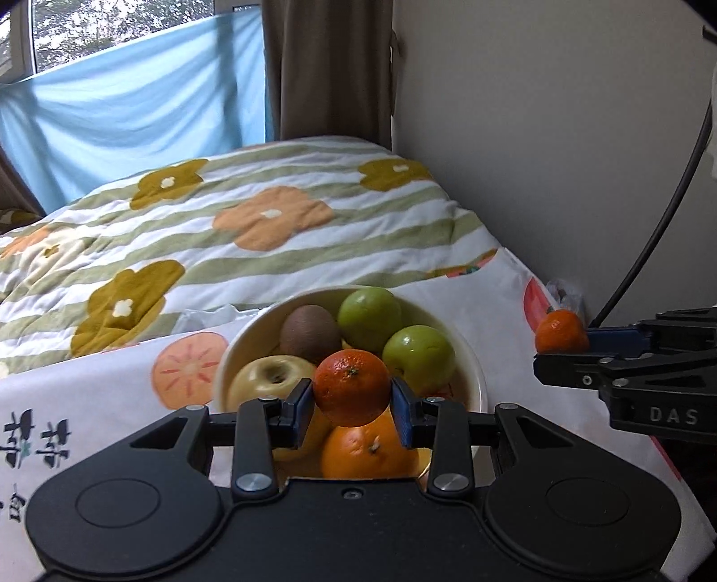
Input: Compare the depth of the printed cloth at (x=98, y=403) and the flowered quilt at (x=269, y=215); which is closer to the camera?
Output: It's the printed cloth.
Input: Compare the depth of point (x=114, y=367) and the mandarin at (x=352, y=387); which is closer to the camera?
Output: It's the mandarin at (x=352, y=387).
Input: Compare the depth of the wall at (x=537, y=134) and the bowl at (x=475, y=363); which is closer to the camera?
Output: It's the bowl.
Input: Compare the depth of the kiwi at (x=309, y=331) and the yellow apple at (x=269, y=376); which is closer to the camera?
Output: It's the yellow apple.
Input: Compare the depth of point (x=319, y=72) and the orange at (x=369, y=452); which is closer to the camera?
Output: It's the orange at (x=369, y=452).
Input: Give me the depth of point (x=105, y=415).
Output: Estimated at 23.4 cm.
